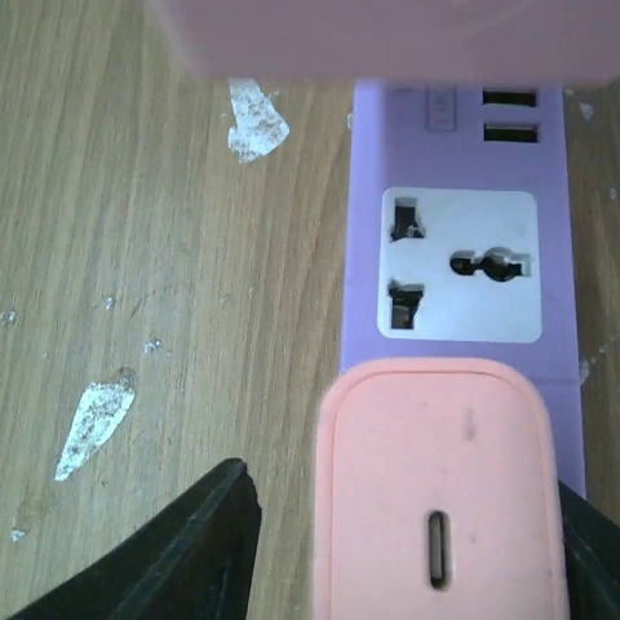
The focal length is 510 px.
Input: A crop window starts centred on the image; to move it farther from the purple power strip, should it slide left or right?
A. right
B. left
Output: B.
Input: Pulled directly away from the camera, would the pink socket block at [421, 438] lead the way ahead of the purple power strip?
A. no
B. yes
Output: A.
Input: Relative to the purple power strip, does the pink socket block at [421, 438] belong to the foreground or the background of the shot?
A. the background
B. the foreground
Output: B.
Input: In image coordinates where y increases downward, which object has the smaller y value: the pink socket block at [421, 438] or the purple power strip?
A. the pink socket block
B. the purple power strip
Output: B.
